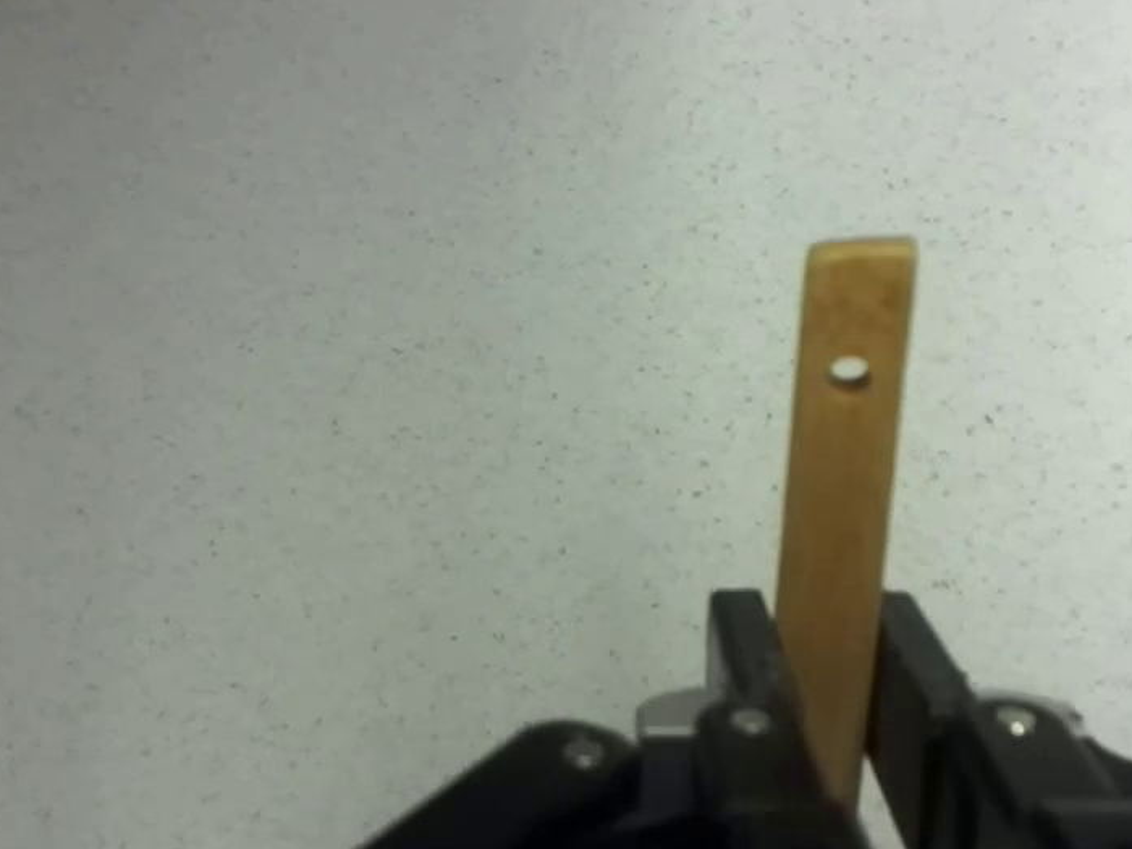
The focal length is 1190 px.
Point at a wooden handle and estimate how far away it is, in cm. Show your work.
Location: (853, 309)
Endpoints: (784, 514), (887, 524)
Apparent span = √((887 − 784)² + (524 − 514)²) = 103 px
True span ≈ 1.3 cm
Depth = focal length × true span / apparent span = 1190 × 1.3 / 103 = 15.0 cm
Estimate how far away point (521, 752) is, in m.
0.121
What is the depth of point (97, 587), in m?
0.424
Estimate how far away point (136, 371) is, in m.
0.448
